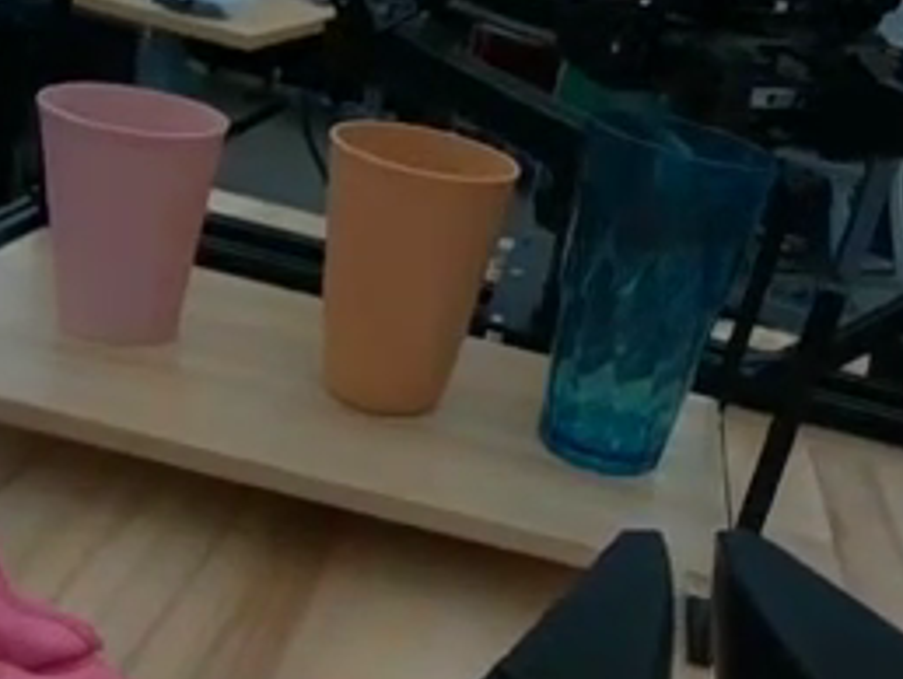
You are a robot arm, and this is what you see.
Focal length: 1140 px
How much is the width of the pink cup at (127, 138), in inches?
2.6 inches
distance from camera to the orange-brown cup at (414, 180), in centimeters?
47.2 centimeters
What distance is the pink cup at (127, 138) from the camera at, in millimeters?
486 millimeters
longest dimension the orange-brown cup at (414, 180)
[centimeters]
13.4 centimeters
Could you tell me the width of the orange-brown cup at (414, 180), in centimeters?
6.8 centimeters
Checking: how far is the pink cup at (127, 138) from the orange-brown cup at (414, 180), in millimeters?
129 millimeters
